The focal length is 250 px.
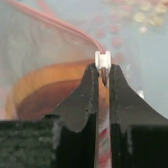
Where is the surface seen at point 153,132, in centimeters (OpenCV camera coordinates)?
(1.1, 0.8, 3.8)

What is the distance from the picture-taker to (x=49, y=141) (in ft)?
0.128

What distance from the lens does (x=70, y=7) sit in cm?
62.7

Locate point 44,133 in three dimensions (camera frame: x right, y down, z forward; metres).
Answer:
(-0.006, 0.008, 0.039)

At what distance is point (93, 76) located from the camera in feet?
0.426

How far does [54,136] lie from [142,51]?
49.7 cm

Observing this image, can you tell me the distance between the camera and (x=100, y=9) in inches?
23.69

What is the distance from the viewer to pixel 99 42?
0.547m

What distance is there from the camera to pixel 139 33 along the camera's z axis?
0.540m

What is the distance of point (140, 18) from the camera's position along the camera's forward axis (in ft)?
1.836

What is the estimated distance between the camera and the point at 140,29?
545mm

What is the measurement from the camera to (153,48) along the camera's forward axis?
51.1 centimetres

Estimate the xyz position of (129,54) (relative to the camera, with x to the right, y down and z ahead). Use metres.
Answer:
(0.098, -0.065, 0.516)
